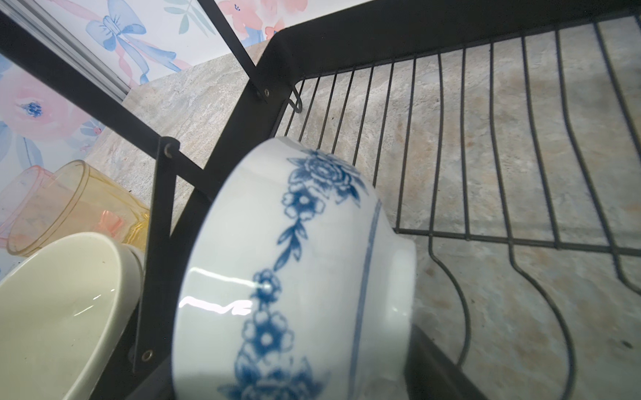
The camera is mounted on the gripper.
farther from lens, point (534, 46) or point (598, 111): point (534, 46)
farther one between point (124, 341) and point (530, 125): point (530, 125)
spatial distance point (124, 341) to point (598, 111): 30.3 cm
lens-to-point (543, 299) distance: 13.2 cm
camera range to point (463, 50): 19.8 cm
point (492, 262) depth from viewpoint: 14.6 cm
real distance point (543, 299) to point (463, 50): 17.0 cm
